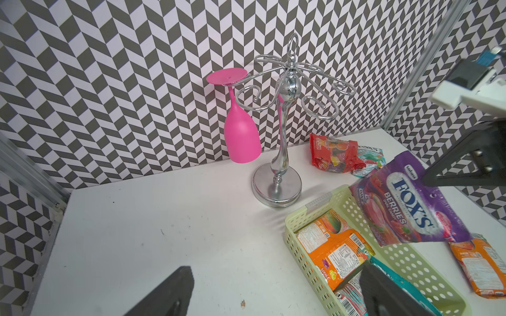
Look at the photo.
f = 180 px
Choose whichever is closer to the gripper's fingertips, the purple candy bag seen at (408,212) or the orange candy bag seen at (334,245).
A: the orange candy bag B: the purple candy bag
B: the purple candy bag

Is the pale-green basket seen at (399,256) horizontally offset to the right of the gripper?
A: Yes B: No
A: Yes

